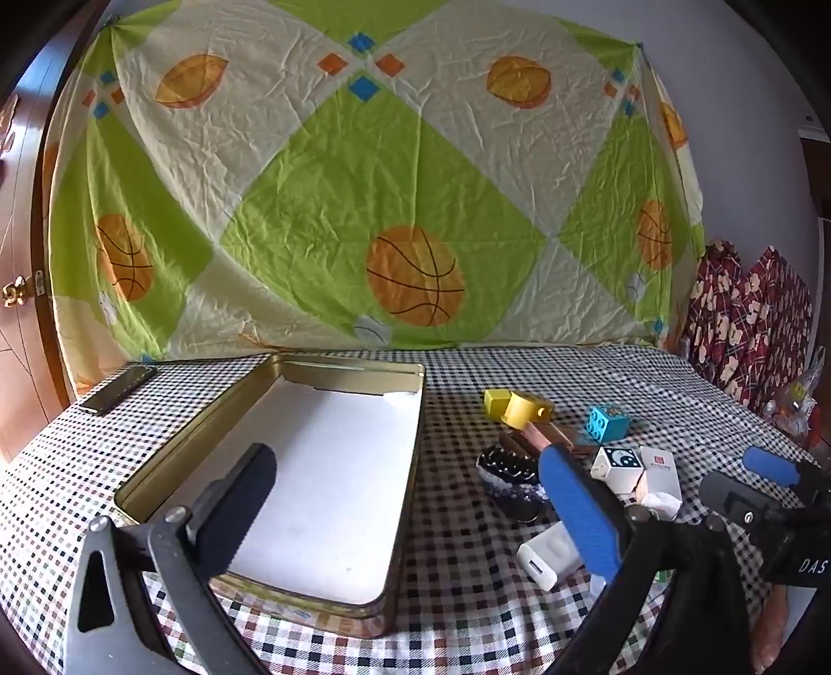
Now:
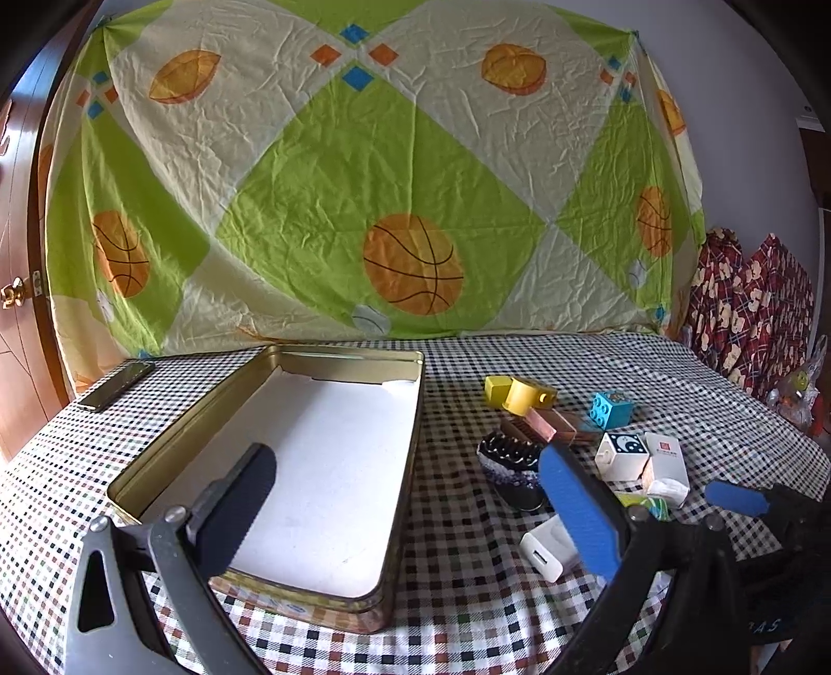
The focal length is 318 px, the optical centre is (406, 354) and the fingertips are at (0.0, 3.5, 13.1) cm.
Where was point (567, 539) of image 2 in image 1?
[563, 549]
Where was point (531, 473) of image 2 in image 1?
[528, 486]
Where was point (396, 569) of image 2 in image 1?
[398, 578]
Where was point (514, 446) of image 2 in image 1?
[513, 460]
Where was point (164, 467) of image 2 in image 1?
[169, 474]
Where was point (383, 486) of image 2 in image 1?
[385, 496]
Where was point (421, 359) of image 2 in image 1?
[422, 371]
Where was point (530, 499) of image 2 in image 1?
[527, 511]
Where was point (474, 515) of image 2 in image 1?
[472, 526]
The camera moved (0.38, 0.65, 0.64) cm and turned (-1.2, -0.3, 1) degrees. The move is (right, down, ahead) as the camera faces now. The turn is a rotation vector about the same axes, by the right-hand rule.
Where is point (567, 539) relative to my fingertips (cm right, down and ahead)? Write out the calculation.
In image 1: (563, 549)
Lens distortion: too large to triangulate
Estimated depth ≈ 15.2 cm
Right of the camera ≈ 9.9 cm
Down from the camera ≈ 11.3 cm
From the fingertips = (right, down, depth) - fingertips = (9.9, 11.3, 15.2) - (0.0, 3.5, 13.1) = (9.9, 7.8, 2.1) cm
Between the fingers? no
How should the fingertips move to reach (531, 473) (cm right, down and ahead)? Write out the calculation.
In image 1: (528, 486)
Lens distortion: too large to triangulate
Estimated depth ≈ 19.9 cm
Right of the camera ≈ 8.8 cm
Down from the camera ≈ 8.3 cm
From the fingertips = (right, down, depth) - fingertips = (8.8, 8.3, 19.9) - (0.0, 3.5, 13.1) = (8.8, 4.8, 6.8) cm
Between the fingers? no
